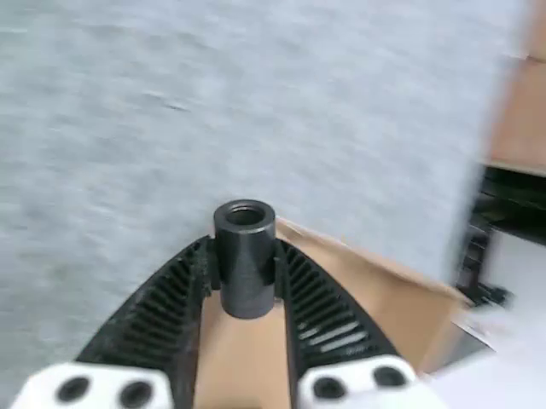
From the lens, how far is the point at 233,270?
0.412ft

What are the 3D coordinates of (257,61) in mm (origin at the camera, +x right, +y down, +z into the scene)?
(-6, -85, 239)

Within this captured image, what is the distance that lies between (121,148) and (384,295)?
0.256m

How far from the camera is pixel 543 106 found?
80.9cm

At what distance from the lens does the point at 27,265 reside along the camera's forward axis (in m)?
0.207

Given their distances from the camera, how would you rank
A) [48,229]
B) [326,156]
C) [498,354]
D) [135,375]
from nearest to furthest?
1. [135,375]
2. [48,229]
3. [326,156]
4. [498,354]

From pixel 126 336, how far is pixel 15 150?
0.150m

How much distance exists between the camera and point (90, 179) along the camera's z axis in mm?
212

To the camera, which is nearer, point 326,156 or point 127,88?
point 127,88

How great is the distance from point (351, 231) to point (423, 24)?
0.168 meters

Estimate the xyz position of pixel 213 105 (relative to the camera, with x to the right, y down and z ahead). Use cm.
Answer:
(-3.2, -5.7, 23.3)

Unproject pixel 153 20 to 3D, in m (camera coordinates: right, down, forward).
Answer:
(-0.060, -0.095, 0.206)

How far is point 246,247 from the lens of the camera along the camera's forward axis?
0.120m

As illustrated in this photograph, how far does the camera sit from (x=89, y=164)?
210mm

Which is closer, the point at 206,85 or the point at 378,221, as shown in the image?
the point at 206,85

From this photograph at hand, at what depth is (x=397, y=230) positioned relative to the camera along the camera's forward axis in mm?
335

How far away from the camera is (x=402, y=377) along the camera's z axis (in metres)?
0.078

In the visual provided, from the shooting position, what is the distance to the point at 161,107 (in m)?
0.220

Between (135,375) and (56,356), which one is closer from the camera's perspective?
(135,375)

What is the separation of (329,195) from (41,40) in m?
0.200

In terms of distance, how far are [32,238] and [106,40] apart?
0.361 ft

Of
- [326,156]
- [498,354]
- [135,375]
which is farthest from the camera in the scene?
[498,354]

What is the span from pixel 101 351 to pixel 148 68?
16.6 cm
